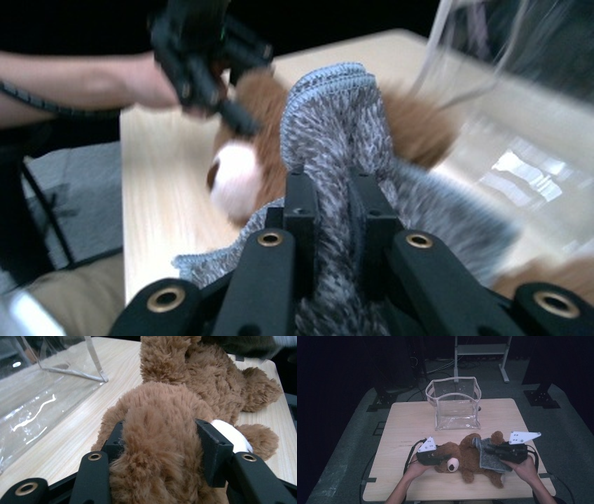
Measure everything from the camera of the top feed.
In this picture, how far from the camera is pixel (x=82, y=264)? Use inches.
Approximately 18.6 in

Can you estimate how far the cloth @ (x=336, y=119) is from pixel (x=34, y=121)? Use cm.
Approximately 38.8 cm

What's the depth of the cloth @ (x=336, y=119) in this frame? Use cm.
Approximately 10.9 cm

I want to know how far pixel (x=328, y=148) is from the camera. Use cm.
Approximately 10.2 cm

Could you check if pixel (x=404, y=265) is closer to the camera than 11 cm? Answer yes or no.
Yes

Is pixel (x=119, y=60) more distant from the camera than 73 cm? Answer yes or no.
No

